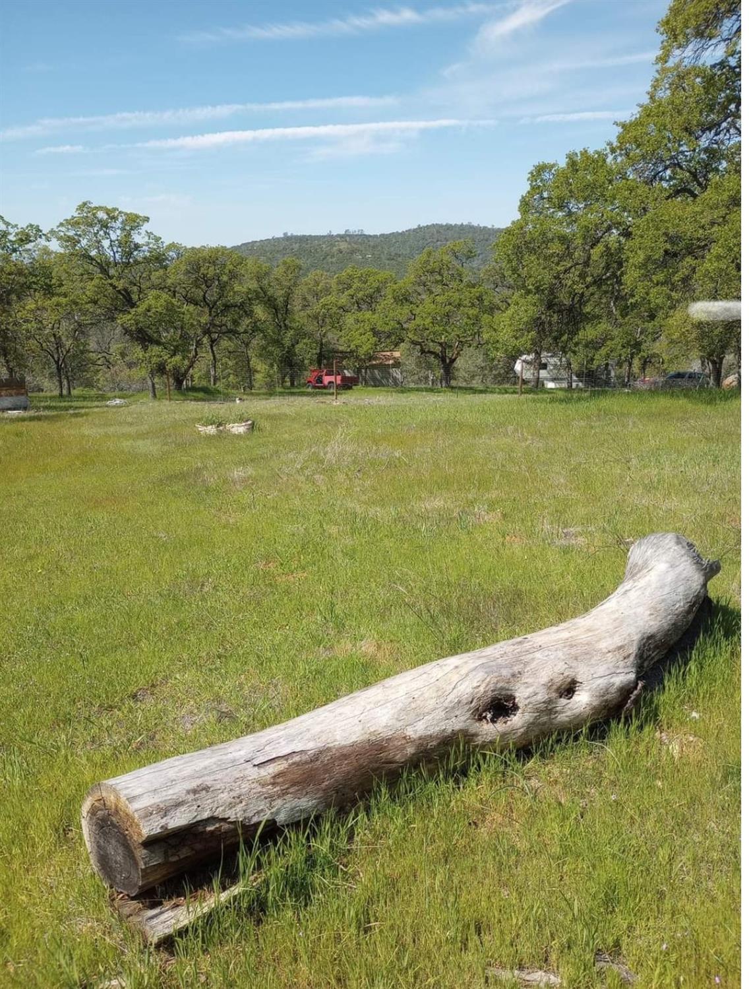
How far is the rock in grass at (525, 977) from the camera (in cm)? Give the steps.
Endpoints: (487, 971), (561, 982)
True span ~ 27.7 cm
Span in the image = sqrt((561 - 487)**2 + (982 - 971)**2) = 75 px
Focal length ~ 660 px
Depth = focal length * true span / span in the image = 660 * 27.7 / 75 = 243.8 cm
